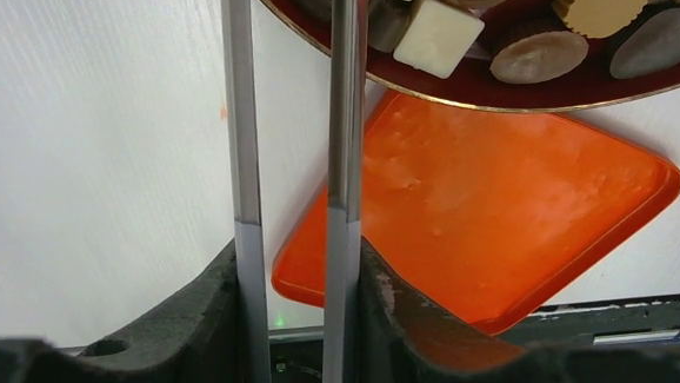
Suppose a coordinate system puts the chocolate at [657, 40] at a higher x than the white square at [446, 27]. Toward which image side, left or right, does x increase?
right

A robot computes the horizontal offset from the white square at [446, 27] to the chocolate at [657, 40] in image pixels, with x increasing rightward. Is that offset negative or positive?
positive

